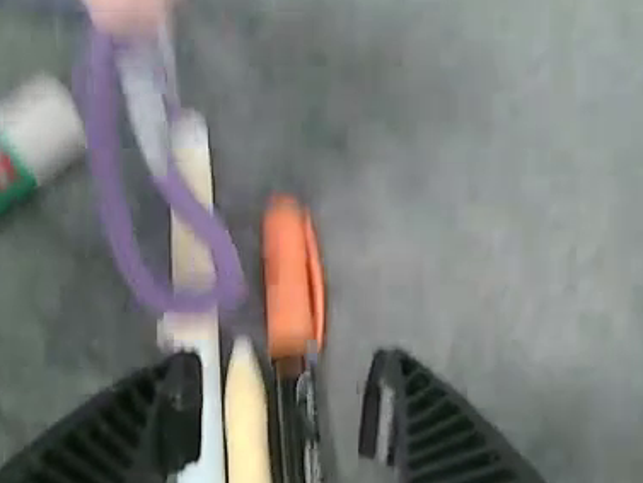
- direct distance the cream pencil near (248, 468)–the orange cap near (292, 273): 2.1 in
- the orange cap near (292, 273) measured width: 0.7 in
